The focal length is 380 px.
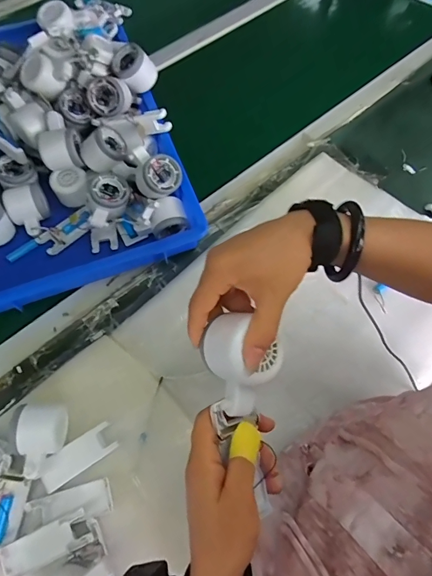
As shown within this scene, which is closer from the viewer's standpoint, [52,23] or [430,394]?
[430,394]

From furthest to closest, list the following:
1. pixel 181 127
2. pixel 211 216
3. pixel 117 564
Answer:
1. pixel 181 127
2. pixel 211 216
3. pixel 117 564

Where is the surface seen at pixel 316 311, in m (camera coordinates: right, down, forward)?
(0.153, 0.034, 0.579)

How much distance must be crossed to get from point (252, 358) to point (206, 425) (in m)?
0.076

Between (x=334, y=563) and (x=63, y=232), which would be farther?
(x=63, y=232)

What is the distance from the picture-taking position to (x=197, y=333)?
32.9 cm

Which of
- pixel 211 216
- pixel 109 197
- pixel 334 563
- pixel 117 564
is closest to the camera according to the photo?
pixel 334 563

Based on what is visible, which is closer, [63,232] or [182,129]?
[63,232]

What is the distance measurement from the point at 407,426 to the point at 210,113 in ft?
2.079

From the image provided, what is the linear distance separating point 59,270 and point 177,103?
1.315ft

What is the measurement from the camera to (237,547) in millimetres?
278

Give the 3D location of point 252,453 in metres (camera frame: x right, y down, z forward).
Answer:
(0.029, 0.129, 0.304)

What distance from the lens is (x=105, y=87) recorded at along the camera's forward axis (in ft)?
1.902

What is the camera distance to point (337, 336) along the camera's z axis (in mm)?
571

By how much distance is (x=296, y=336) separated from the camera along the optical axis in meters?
0.571

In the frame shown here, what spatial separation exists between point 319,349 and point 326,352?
1.1cm

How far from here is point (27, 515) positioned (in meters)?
0.474

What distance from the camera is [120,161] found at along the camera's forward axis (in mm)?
590

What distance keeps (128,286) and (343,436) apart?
38.5cm

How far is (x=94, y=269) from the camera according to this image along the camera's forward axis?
0.598 metres

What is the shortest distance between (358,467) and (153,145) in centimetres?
55.1

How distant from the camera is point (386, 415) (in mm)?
303

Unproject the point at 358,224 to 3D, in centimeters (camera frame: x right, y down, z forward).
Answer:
(11.5, -5.2, 30.4)
